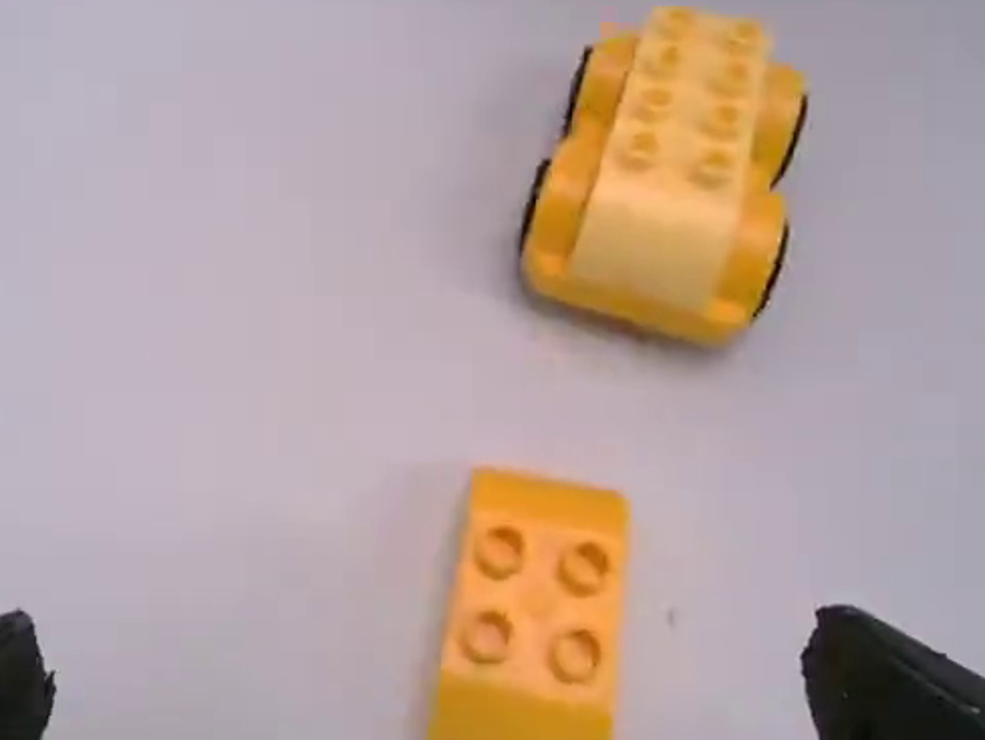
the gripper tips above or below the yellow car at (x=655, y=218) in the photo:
below
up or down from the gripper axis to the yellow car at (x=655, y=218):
up
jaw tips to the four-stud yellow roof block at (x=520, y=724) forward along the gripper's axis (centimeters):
2.6
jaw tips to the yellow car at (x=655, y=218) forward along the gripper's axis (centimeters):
10.0
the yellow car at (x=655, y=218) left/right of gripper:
right
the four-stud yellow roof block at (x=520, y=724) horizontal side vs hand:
right
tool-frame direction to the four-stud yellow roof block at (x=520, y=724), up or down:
down
